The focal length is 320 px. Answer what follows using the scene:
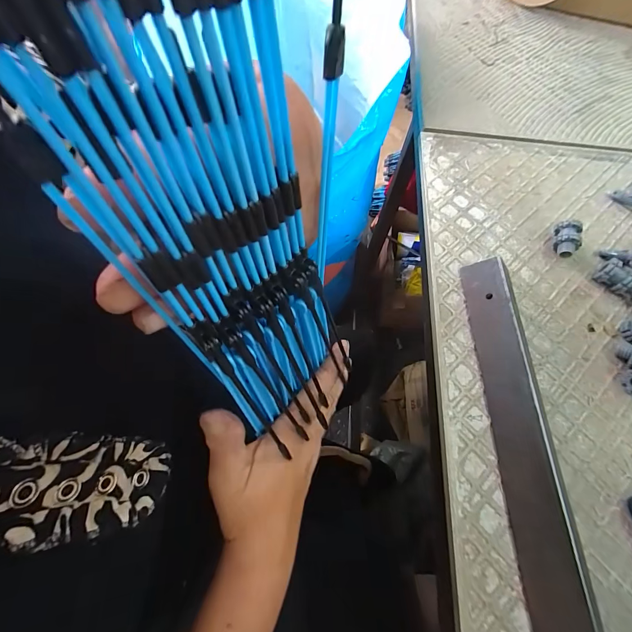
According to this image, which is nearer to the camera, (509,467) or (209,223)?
(209,223)

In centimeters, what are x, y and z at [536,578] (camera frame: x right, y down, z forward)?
(15.0, 17.8, 21.6)

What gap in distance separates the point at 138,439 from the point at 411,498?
803 mm

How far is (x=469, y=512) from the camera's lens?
237 millimetres

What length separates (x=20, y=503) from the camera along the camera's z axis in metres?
0.134

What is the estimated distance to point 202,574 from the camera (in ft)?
0.716

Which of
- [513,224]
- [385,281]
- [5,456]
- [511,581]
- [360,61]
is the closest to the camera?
[5,456]

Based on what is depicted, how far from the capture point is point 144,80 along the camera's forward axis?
0.068 m

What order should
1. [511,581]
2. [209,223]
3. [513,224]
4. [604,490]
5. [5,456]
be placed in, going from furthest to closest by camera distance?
[513,224] > [604,490] > [511,581] > [5,456] > [209,223]

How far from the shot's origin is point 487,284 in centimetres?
29.3

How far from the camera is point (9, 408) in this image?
0.131 meters

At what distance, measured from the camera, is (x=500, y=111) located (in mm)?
406

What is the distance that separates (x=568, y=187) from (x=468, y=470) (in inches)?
13.33

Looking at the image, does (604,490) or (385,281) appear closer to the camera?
(604,490)

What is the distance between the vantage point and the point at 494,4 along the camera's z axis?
0.492 m

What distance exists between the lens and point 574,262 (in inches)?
12.79

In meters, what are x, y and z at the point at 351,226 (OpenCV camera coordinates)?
(0.054, -0.135, 0.481)

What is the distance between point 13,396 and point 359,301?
962 mm

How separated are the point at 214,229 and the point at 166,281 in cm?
2.2

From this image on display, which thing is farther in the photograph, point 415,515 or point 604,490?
point 415,515

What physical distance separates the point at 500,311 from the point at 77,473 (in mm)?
315

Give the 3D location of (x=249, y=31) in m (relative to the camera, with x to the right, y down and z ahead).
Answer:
(-0.016, -0.067, 0.075)

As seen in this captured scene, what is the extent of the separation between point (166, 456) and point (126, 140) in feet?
0.622
